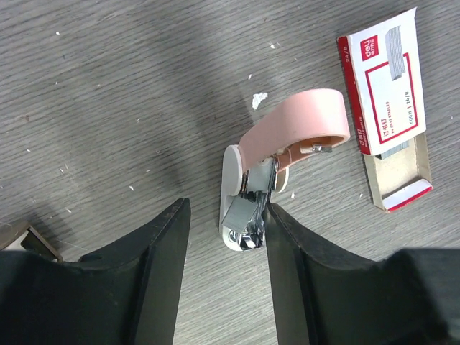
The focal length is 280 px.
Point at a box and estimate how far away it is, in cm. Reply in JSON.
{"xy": [379, 55], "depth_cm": 14.5}
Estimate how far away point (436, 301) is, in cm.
3.2
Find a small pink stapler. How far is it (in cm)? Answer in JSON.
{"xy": [307, 125], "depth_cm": 8.7}
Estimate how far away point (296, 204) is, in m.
0.178
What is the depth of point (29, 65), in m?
0.123
